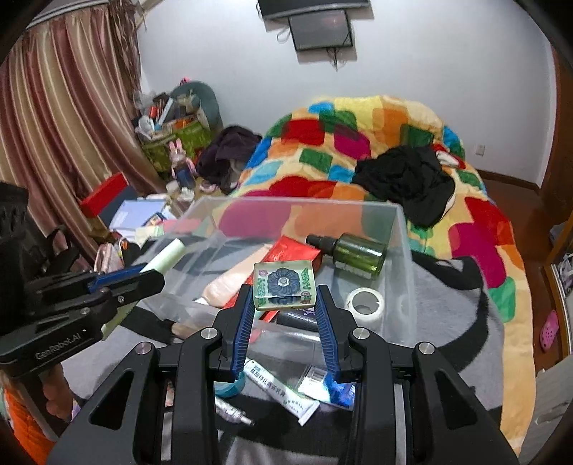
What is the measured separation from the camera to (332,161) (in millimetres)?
672

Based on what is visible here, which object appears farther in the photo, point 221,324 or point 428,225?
point 428,225

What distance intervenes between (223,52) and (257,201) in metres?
1.753

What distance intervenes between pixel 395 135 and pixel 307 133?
320 mm

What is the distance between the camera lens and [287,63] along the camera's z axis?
1.230 metres

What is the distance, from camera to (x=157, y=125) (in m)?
1.479

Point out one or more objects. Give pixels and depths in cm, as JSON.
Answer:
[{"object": "square flower-print tile", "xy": [284, 283], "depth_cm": 12.1}, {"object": "grey blanket", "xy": [458, 322], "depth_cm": 16.1}, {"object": "green bottle", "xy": [358, 255], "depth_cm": 22.1}]

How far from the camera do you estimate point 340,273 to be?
0.808 feet

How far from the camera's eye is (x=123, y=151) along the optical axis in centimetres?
135.3

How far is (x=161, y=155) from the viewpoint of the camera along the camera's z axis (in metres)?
1.567

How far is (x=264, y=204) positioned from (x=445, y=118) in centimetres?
173.3

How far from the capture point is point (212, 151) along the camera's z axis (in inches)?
36.49

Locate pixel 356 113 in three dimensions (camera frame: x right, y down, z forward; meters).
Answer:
(0.273, -0.452, 0.686)

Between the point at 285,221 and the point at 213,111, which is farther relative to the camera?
the point at 213,111

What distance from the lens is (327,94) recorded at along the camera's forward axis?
1340 millimetres

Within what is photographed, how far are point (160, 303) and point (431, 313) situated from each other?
0.275 meters

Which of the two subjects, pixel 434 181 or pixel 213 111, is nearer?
pixel 434 181

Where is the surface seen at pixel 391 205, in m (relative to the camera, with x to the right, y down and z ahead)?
(0.118, -0.034, 0.215)
